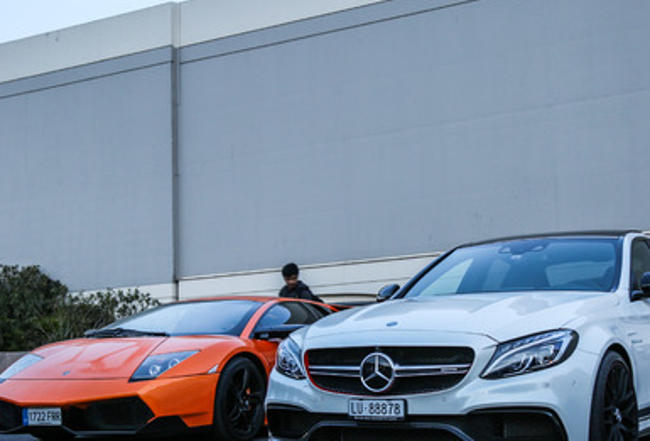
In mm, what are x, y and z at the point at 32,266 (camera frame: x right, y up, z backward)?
(-7949, -1241, -28357)

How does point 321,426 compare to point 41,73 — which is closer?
point 321,426

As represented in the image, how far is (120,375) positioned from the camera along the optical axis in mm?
7427

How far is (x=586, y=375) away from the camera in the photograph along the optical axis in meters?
5.16

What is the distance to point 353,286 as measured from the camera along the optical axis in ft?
76.3

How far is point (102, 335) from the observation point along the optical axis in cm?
854

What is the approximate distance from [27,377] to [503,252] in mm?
3678

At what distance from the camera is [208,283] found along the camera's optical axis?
1009 inches

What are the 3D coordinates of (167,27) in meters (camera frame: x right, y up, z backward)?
(-4.08, 5.00, -26.99)

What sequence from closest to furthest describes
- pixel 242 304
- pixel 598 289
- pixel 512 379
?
pixel 512 379 → pixel 598 289 → pixel 242 304

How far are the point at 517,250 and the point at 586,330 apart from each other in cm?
153

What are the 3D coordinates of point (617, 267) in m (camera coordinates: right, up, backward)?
(1.80, -0.29, -6.37)

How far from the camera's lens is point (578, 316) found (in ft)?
17.8

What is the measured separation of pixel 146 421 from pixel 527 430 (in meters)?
3.16

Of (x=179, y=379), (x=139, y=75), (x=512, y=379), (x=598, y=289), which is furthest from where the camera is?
(x=139, y=75)

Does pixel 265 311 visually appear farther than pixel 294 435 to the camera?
Yes

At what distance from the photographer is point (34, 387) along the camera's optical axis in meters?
7.64

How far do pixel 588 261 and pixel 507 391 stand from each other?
1740 mm

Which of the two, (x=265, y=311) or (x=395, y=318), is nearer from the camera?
(x=395, y=318)

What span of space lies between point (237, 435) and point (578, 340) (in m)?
3.47

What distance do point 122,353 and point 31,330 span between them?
49.2 ft

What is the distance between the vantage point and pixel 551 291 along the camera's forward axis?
6.11 metres

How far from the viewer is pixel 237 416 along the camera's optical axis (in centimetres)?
795
